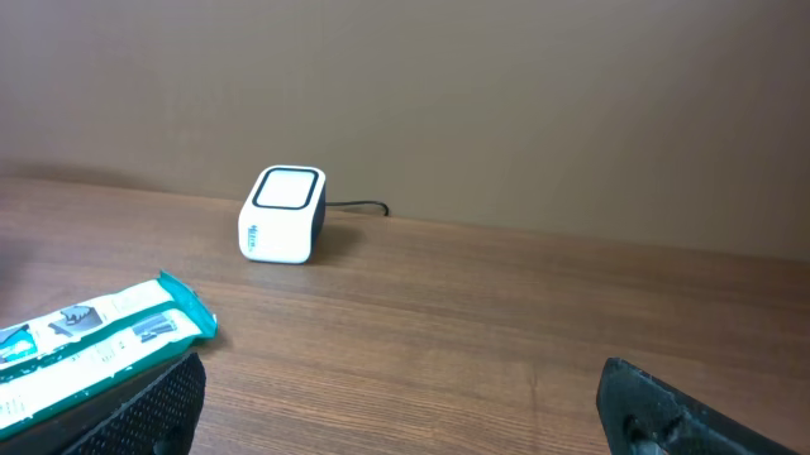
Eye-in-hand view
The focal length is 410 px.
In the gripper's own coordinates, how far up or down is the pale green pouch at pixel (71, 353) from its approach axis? Down: 16.2 cm
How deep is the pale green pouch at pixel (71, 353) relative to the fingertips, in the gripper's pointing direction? 18.6 cm
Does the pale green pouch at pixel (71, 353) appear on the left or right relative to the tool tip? Left
